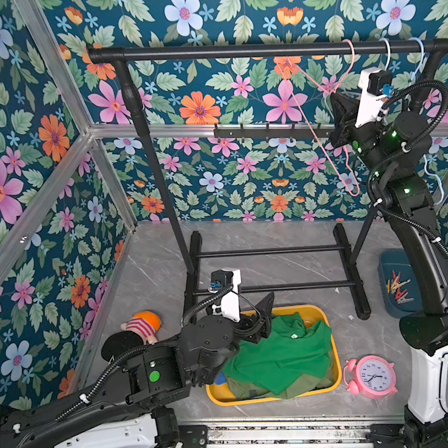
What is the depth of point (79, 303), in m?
0.95
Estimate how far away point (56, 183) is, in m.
0.78
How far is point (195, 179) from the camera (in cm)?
110.9
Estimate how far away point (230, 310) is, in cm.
53.4
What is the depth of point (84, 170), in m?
0.96
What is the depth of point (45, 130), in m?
0.80
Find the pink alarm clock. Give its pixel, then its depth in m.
(364, 376), 0.831 m
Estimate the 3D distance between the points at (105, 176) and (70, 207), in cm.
21.3
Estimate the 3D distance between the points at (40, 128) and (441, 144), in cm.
117.1
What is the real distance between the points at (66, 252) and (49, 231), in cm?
8.6
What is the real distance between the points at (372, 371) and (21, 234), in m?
0.92
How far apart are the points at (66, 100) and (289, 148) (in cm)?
66.2
